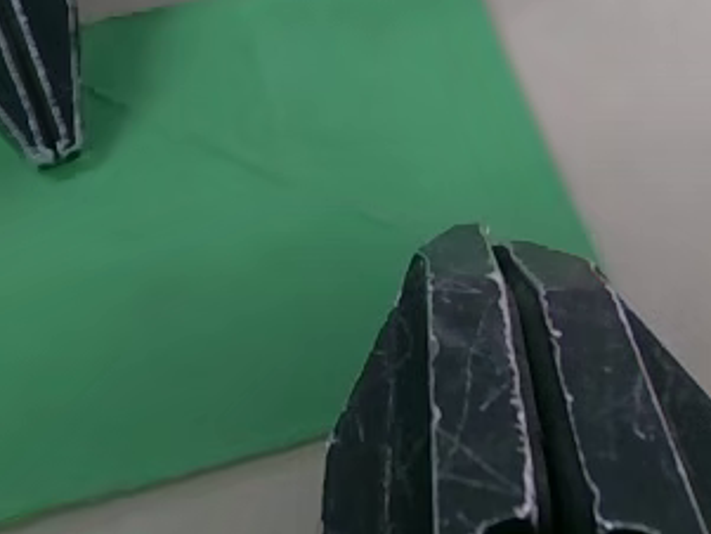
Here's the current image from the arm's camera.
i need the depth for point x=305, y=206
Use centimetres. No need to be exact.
~12 centimetres
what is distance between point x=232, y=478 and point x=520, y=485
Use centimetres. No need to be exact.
~4 centimetres
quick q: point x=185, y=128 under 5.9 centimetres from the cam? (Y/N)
N
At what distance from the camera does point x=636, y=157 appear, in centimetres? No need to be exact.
~12 centimetres
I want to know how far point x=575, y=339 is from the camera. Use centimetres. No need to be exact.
~7 centimetres
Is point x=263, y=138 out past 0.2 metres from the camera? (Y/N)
N
